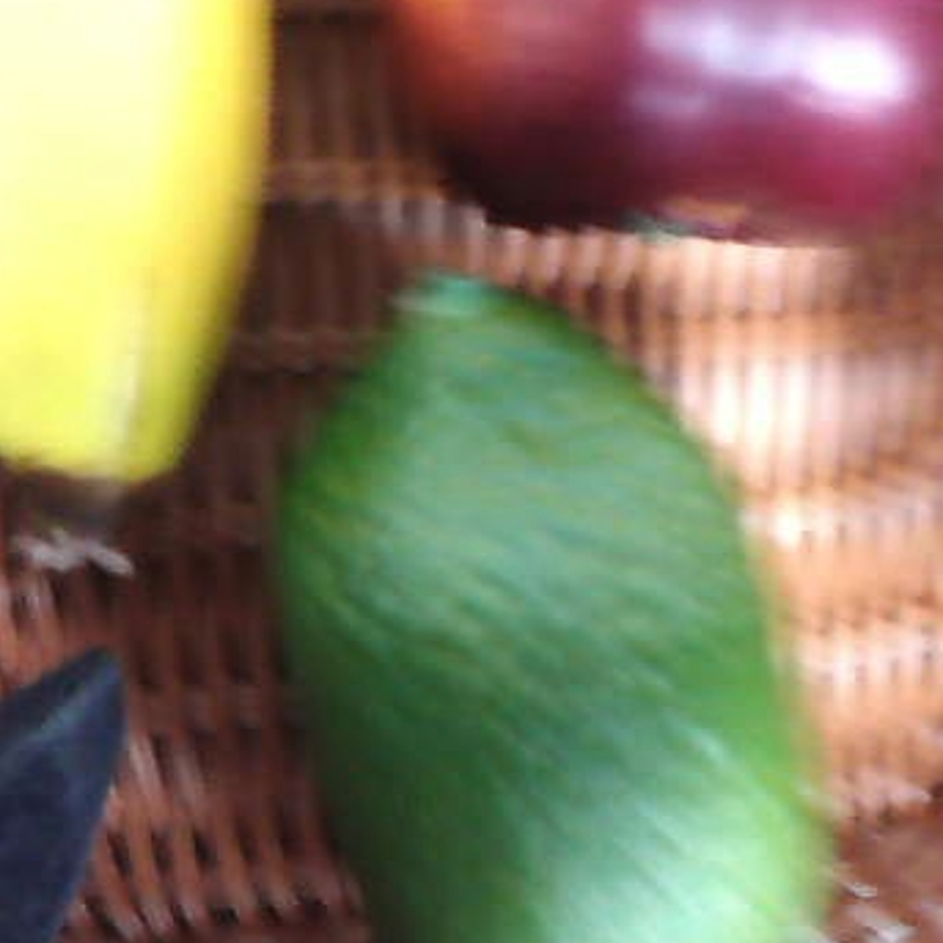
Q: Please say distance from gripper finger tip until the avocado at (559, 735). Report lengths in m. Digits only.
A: 0.011
